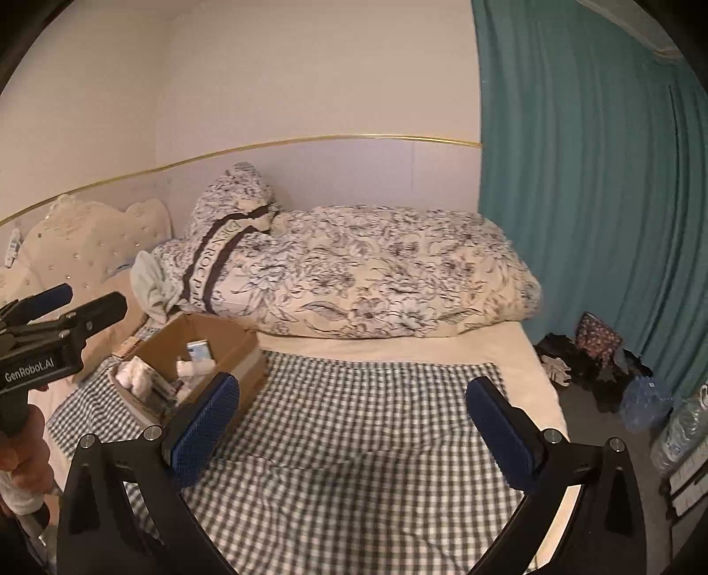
### Which of these is closer to the viewer: the point at (x=523, y=158) or the point at (x=238, y=447)?
The point at (x=238, y=447)

### Looking at this photo, what's the depth of the point at (x=462, y=148)? A rough figure will do.
Roughly 1078 mm

### What is the depth value of the point at (x=228, y=134)? A rough figure will do.
Roughly 1262 mm

